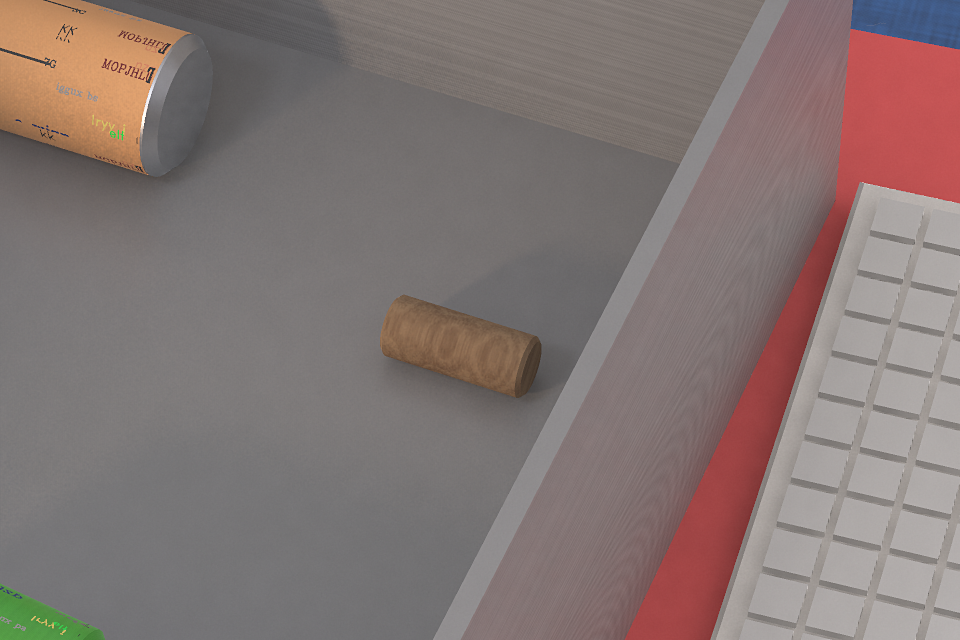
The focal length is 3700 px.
Q1. How wide does the cylinder at pixel (460, 346) measure (meters)?
A1. 0.02 metres

Q2. how long the cylinder at pixel (460, 346) is (meters)?
A2. 0.05 metres

Q3. Along the viewing direction, how far away is the cylinder at pixel (460, 346) (meters)?
A3. 1.26 metres

